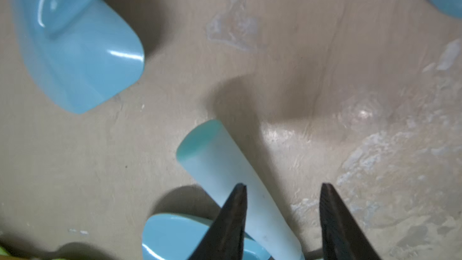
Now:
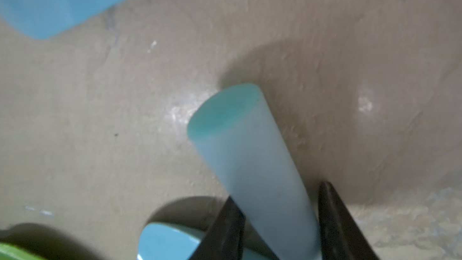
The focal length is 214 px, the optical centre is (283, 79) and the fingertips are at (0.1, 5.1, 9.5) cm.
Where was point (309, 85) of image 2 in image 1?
[238, 117]
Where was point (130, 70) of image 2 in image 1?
[131, 124]
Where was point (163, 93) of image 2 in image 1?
[152, 135]
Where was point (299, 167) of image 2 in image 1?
[254, 168]
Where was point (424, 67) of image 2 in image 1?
[301, 96]
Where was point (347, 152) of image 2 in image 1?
[273, 156]
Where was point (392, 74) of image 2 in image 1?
[284, 103]
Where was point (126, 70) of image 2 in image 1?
[128, 124]
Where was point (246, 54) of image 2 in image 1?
[197, 104]
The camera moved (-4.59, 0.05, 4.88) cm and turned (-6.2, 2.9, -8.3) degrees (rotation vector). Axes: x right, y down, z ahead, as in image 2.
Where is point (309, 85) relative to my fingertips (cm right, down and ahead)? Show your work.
In image 1: (238, 117)
Lens distortion: small
Without the rotation = (238, 117) rotated by (6.2, -2.9, 8.3) degrees = (224, 86)
Shift in x = 224 - 309 = -85 px
Pixels from centre = 224 - 283 = -59 px
Depth = (focal length * move right - pixels from centre * move ahead) / shift = (214 * (-4.59) - (-59) * 4.88) / (-85) = (-982.26 - (-287.92)) / (-85) = -694.34 / (-85) = 8.2 cm
Right of the camera = (x - centre x) * depth / focal length = (309 - 283) * 8.2 / 214 = 1.0 cm
Down from the camera = (y - centre y) * depth / focal length = (85 - 79) * 8.2 / 214 = 0.2 cm
From the fingertips = (right, down, depth) - fingertips = (1.0, 0.2, 8.2) - (0.1, 5.1, 9.5) = (0.9, -4.9, -1.3) cm
Between the fingers? no
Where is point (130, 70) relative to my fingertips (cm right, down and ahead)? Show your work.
In image 1: (131, 124)
Lens distortion: small, but non-square pixels can throw off triangulation
Estimated depth: about 8.2 cm
Right of the camera = (x - centre x) * depth / focal length = (130 - 283) * 8.2 / 214 = -5.9 cm
Down from the camera = (y - centre y) * depth / focal length = (70 - 79) * 8.2 / 214 = -0.3 cm
From the fingertips = (right, down, depth) - fingertips = (-5.9, -0.3, 8.2) - (0.1, 5.1, 9.5) = (-6.0, -5.4, -1.3) cm
Between the fingers? no
